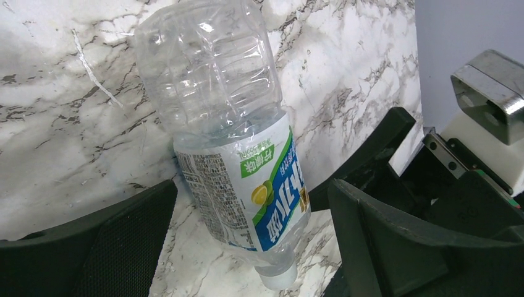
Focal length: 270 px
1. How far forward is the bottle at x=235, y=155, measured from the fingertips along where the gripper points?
0.005 meters from the fingertips.
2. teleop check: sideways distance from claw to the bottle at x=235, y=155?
0.008 meters left or so.
